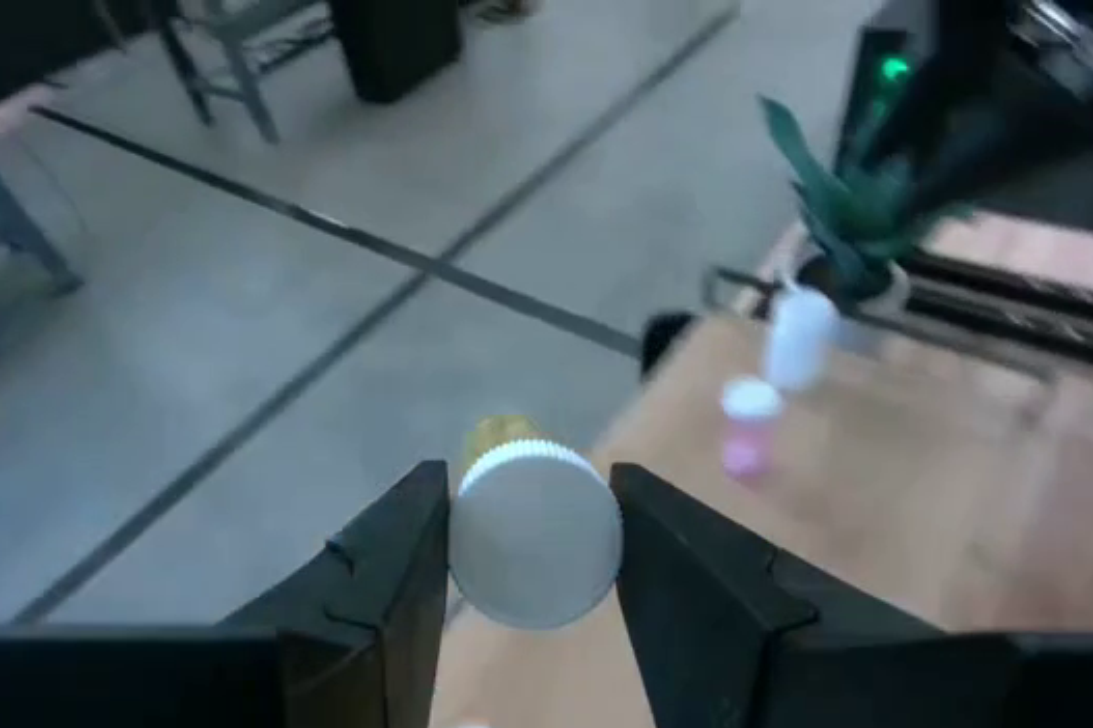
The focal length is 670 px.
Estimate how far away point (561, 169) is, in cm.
248.9
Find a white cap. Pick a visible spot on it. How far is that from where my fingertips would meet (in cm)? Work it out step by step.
Where the fingertips would meet: pixel (542, 497), depth ≈ 11.0 cm
White cap: pixel (538, 519), depth ≈ 9.6 cm
Ahead = object depth - fingertip depth = 9.6 - 11.0 = -1.4 cm
Right of the fingertips ≈ -0.2 cm
Down from the fingertips ≈ 0.1 cm
Distance = √(ahead² + right² + down²) = √((-1.4)² + (-0.2)² + 0.1²) = 1.4 cm
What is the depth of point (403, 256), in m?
2.305
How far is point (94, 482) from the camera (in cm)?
184.5
